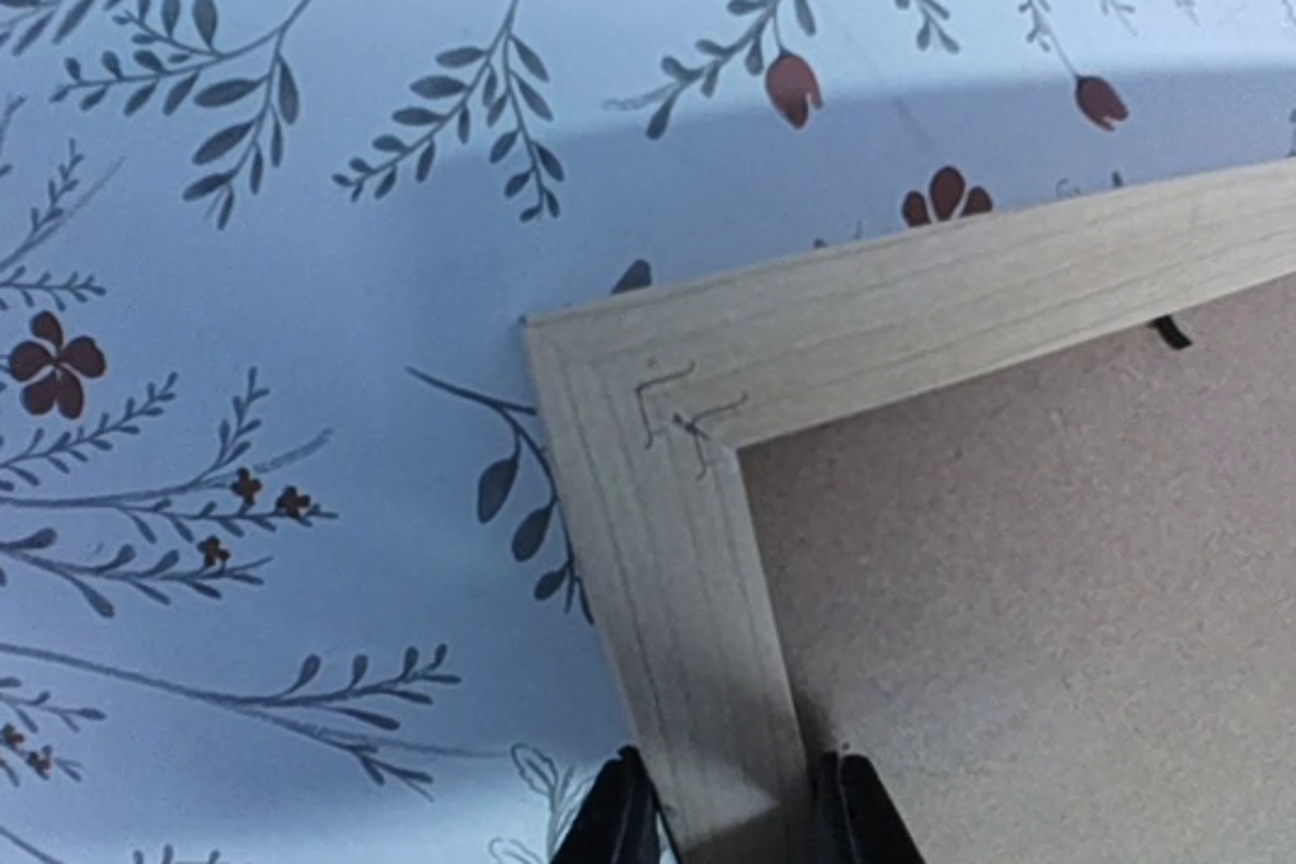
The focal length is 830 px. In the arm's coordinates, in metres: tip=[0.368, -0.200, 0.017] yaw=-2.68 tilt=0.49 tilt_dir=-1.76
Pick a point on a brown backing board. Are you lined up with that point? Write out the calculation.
Brown backing board: at (1158, 617)
Spot straight below the gripper: (731, 787)
Gap right in the picture ≈ 0.078 m
Gap up in the picture ≈ 0.008 m
Picture right, in the arm's axes = (cos(yaw), sin(yaw)) = (cos(-2.68), sin(-2.68)) = (-0.895, -0.445)
Picture up, in the arm's axes = (-sin(yaw), cos(yaw)) = (0.445, -0.895)
Move = gap right · picture right + gap up · picture up = 0.078 · (-0.895, -0.445) + 0.008 · (0.445, -0.895) = (-0.066, -0.042) m
New position = tip + move = (0.368, -0.200) + (-0.066, -0.042) = (0.302, -0.242) m
Length of the move = √((-0.066)² + (-0.042)²) = 0.078 m
Lined up (within 0.02 m)? 0.078 ≥ 0.02, so no
